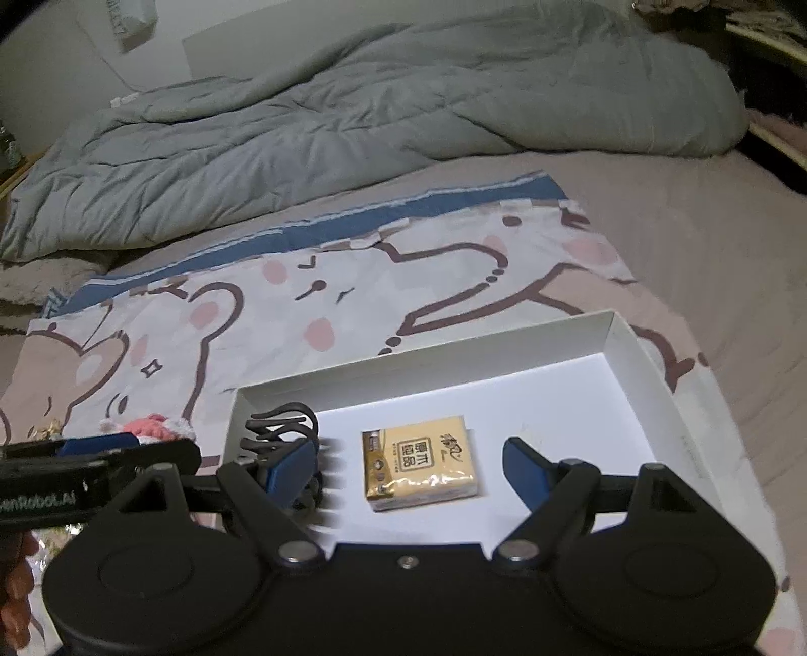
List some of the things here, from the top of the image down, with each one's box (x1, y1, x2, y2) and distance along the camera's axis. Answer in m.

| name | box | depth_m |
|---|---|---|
| gray comforter | [0, 0, 746, 261] | 0.563 |
| cartoon print blanket | [0, 199, 786, 580] | 0.384 |
| pink plush toy | [100, 413, 196, 444] | 0.269 |
| yellow tissue pack | [362, 416, 478, 511] | 0.239 |

